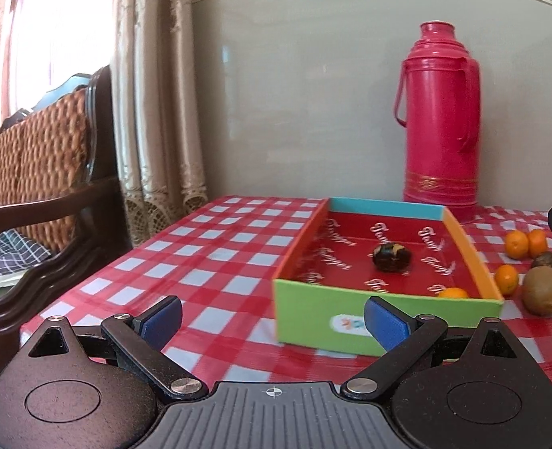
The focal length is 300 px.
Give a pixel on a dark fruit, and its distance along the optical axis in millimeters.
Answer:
[391, 257], 274 millimeters

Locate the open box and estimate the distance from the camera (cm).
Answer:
(314, 311), 18.3 cm

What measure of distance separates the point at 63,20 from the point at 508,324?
155.5 centimetres

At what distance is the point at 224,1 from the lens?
21.29 inches

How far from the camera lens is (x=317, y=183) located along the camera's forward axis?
0.613 m

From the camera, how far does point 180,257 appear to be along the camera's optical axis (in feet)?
1.159

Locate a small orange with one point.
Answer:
(452, 293)

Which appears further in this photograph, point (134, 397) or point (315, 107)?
point (315, 107)

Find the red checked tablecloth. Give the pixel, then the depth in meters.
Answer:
(202, 267), 0.325 meters

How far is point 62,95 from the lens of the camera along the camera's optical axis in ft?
2.201

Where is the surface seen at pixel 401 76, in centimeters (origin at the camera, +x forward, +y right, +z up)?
(42.0, 20.8, 24.4)

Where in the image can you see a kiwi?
[544, 295]

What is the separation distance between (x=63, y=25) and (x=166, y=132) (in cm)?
93.6

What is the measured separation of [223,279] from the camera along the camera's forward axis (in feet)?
0.983

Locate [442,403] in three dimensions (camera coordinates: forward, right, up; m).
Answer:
(0.049, 0.036, -0.038)

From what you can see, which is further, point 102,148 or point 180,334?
point 102,148

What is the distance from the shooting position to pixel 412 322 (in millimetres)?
96

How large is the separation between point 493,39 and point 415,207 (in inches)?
17.57

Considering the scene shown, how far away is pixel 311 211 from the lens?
50.9 cm

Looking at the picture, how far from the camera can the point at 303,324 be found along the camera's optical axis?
0.623 ft

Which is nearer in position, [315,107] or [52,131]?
[315,107]

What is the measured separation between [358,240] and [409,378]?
32.0 centimetres
